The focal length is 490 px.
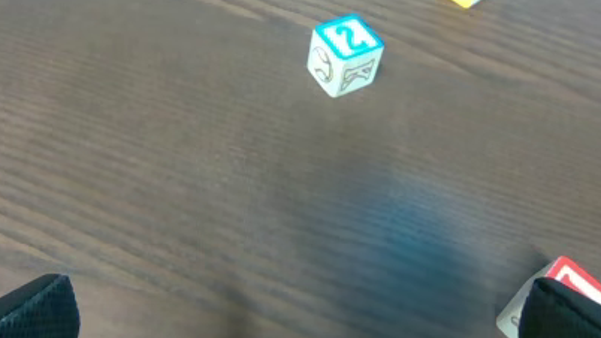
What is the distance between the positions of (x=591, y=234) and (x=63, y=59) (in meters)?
0.297

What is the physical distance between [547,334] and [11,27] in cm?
30.8

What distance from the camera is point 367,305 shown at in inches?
8.42

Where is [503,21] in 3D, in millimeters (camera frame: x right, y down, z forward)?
(141, -103, 332)

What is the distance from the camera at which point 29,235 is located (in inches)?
8.43

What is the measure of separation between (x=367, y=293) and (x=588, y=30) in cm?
26.2

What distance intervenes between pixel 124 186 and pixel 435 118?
17.1 centimetres

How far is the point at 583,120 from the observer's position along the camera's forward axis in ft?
0.949

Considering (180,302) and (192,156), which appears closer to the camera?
(180,302)

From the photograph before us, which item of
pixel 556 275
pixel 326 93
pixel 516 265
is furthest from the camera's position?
pixel 326 93

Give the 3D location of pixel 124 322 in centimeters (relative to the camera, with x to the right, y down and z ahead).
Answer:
(-7.1, 6.1, 19.9)

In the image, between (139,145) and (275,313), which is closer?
(275,313)

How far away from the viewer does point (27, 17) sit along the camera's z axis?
28.4 cm

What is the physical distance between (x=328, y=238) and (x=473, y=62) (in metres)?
0.159

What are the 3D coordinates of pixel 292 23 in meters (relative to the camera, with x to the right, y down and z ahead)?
(-0.005, -0.094, 0.307)

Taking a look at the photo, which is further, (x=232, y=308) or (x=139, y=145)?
(x=139, y=145)

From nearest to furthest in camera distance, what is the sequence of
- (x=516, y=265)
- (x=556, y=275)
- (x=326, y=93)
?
(x=556, y=275)
(x=516, y=265)
(x=326, y=93)

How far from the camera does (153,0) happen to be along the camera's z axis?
305 millimetres

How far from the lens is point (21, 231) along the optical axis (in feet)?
0.704

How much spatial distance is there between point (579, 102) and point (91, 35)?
299 millimetres

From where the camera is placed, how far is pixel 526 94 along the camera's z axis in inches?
11.62

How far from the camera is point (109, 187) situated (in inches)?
9.08

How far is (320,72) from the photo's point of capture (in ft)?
0.890
